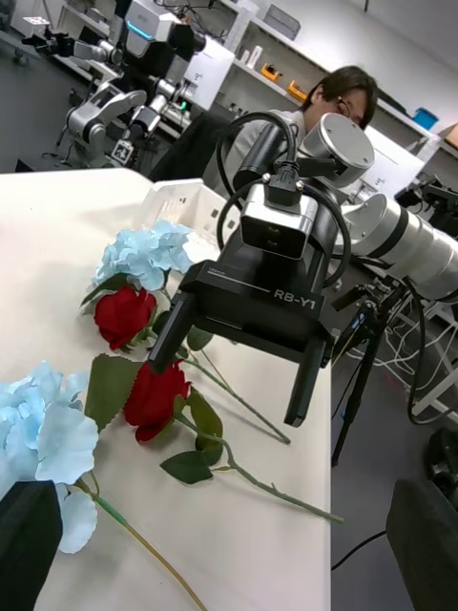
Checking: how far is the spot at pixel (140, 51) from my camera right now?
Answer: 6 feet
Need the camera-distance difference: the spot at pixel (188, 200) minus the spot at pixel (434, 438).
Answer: -5 feet
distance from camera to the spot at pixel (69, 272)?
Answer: 2 feet
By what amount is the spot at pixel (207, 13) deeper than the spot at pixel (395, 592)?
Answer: 13 feet
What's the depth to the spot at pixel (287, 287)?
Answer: 1 foot
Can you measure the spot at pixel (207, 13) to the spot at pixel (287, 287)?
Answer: 21 feet
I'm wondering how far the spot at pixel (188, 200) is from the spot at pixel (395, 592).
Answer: 5 feet
